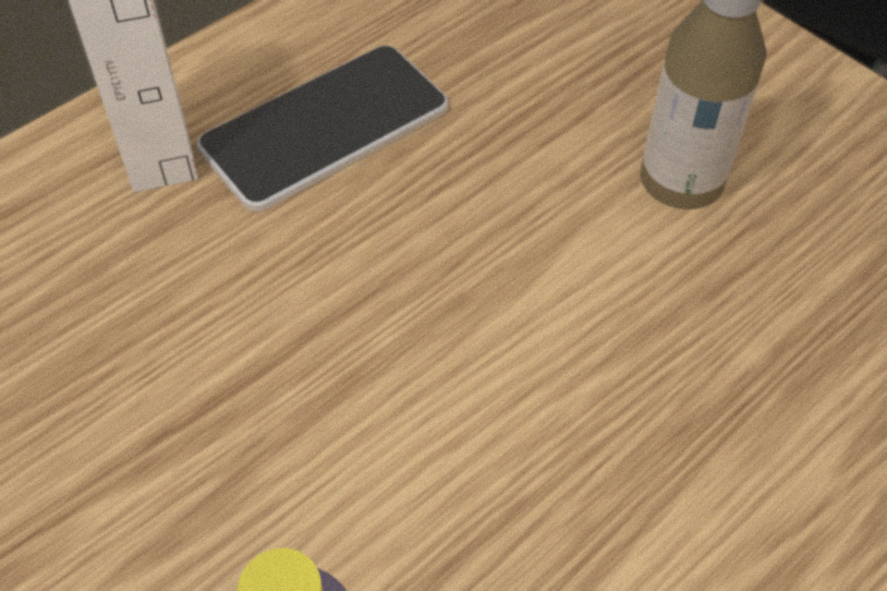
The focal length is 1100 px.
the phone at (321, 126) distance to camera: 0.711 m.
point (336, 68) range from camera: 0.742 m.
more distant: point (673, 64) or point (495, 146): Point (495, 146).
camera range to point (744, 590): 0.541 m.
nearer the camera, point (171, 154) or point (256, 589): Point (256, 589).
